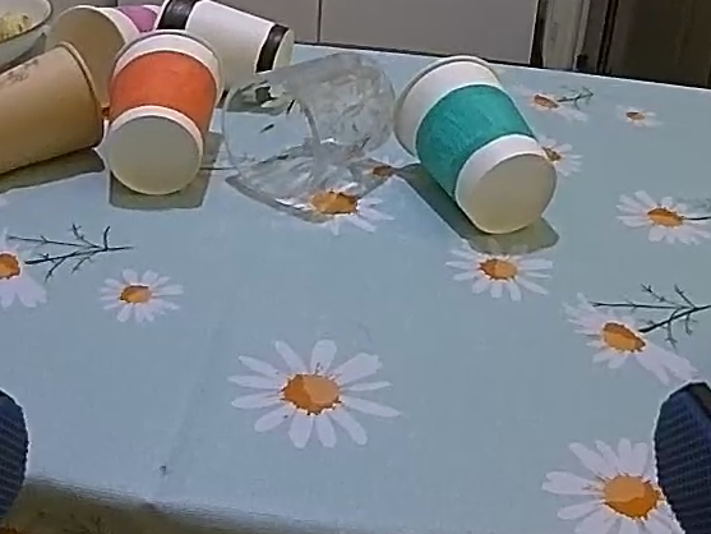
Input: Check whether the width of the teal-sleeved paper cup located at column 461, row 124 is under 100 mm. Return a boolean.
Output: True
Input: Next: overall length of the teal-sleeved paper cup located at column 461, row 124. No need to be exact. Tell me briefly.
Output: About 110 mm, I think.
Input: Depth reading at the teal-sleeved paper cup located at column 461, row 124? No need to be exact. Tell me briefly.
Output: It's roughly 428 mm from the lens.
